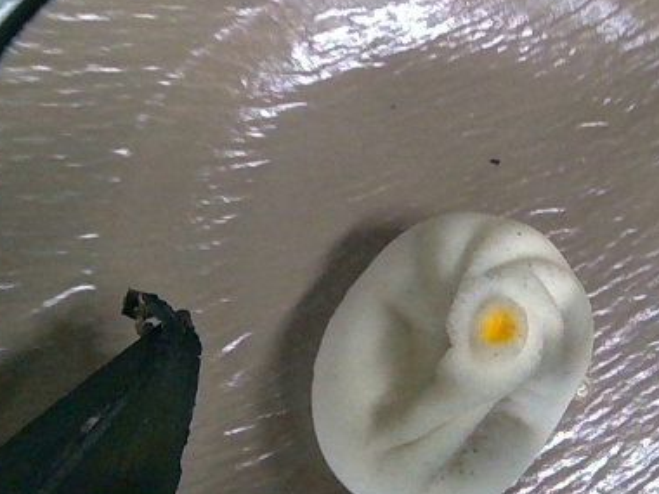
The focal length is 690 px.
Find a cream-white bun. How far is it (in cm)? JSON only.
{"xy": [453, 364], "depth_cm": 11.0}
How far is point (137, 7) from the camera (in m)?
0.13
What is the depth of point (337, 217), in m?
0.15
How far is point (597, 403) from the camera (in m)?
0.14
